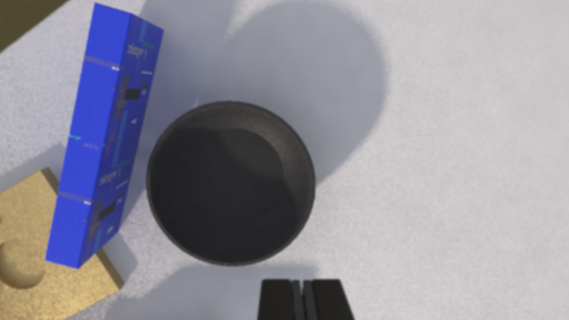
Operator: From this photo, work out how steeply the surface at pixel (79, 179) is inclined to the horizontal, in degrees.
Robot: 0
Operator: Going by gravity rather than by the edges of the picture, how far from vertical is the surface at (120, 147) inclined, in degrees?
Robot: 0
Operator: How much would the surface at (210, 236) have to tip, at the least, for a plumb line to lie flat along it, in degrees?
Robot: 39
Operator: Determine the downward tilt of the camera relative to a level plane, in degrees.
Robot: 80
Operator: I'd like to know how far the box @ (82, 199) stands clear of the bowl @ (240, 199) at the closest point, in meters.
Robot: 0.023
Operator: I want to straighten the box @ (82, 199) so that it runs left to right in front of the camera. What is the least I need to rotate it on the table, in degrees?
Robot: 74
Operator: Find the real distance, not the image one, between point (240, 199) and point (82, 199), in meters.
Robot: 0.135
